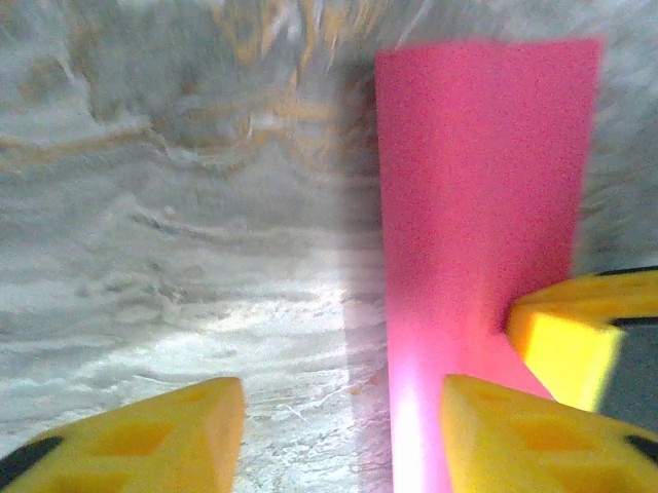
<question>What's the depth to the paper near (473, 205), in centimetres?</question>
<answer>12.5 centimetres</answer>
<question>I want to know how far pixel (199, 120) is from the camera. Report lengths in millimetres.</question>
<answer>93 millimetres</answer>
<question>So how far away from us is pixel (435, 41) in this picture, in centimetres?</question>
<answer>10.6 centimetres</answer>
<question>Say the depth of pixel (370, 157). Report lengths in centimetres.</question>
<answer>11.1 centimetres</answer>
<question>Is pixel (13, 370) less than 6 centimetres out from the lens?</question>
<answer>no</answer>
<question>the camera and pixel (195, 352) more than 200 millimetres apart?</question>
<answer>no</answer>
